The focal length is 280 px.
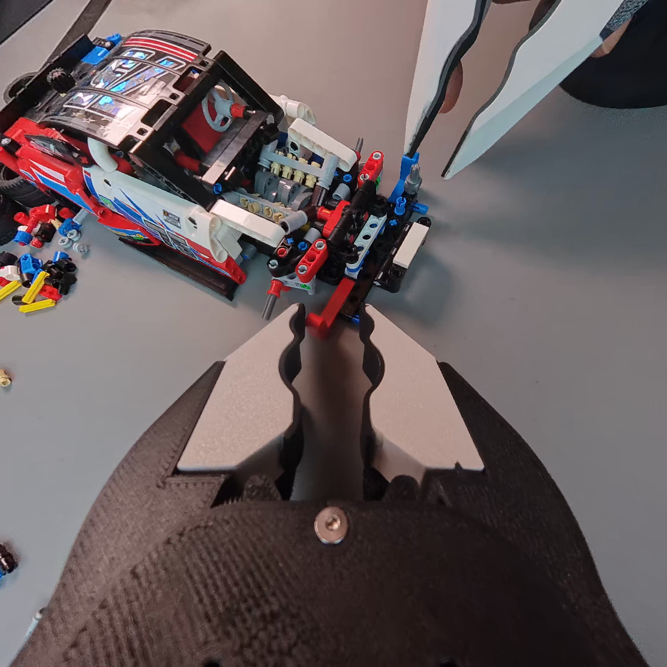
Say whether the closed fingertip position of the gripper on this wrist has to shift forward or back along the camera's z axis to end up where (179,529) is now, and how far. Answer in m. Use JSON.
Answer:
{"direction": "back", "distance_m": 0.103}

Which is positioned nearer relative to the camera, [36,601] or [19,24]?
[36,601]

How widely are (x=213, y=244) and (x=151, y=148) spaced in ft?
0.152

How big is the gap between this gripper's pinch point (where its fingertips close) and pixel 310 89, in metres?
0.194

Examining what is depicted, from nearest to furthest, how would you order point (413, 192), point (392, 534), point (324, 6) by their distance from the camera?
1. point (392, 534)
2. point (413, 192)
3. point (324, 6)

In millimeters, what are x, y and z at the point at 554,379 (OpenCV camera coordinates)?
(106, 22, 134)

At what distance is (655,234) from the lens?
0.149 metres

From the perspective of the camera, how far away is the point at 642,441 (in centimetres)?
12.2

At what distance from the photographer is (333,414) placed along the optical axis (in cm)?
14.4

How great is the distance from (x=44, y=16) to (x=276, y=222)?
46.4cm

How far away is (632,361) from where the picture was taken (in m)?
0.132

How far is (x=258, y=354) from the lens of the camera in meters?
0.098

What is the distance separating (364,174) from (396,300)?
7.2 centimetres

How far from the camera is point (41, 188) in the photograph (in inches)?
7.73

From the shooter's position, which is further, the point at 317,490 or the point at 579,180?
the point at 579,180

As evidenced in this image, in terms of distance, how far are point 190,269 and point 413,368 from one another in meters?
0.155

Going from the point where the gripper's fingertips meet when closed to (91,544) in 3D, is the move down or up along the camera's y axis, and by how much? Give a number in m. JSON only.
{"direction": "down", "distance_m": 0.053}

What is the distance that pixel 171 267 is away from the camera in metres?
0.181

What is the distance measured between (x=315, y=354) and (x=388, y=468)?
0.090m

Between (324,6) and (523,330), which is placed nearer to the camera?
(523,330)

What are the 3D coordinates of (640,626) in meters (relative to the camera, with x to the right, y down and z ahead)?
(0.114, 0.109, 0.104)

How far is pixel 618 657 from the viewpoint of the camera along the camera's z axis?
4.0 centimetres

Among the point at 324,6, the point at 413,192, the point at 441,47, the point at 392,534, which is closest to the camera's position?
the point at 392,534

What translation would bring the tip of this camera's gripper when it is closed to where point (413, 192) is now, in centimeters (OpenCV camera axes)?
(4.5, -6.5, 0.6)

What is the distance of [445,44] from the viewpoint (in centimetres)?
11.7

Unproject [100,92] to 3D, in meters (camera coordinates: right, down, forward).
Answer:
(-0.115, -0.119, 0.138)

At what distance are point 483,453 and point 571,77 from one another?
0.254 meters
